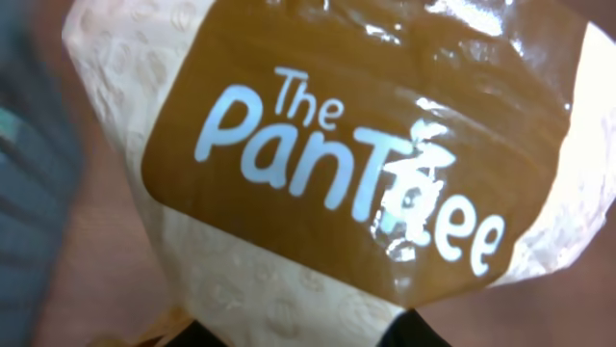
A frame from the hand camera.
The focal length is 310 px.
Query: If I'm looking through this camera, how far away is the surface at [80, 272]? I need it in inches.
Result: Approximately 15 inches.
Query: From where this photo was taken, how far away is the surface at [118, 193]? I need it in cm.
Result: About 42 centimeters from the camera.
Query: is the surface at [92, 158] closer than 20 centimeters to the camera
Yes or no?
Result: no
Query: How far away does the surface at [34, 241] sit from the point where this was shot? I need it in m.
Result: Estimated at 0.34 meters.
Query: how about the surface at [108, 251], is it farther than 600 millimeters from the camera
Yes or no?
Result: no
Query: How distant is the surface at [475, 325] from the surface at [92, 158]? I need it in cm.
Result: Around 64 centimeters, point to point.
